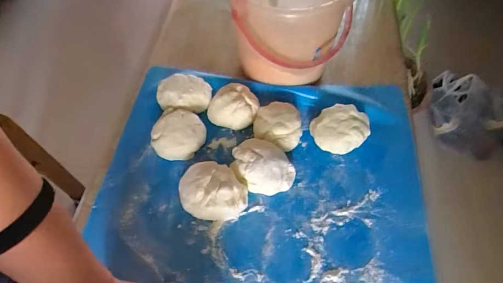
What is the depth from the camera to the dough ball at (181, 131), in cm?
52.8
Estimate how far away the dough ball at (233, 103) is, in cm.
55.5
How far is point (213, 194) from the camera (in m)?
0.450
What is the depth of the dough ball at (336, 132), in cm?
53.0
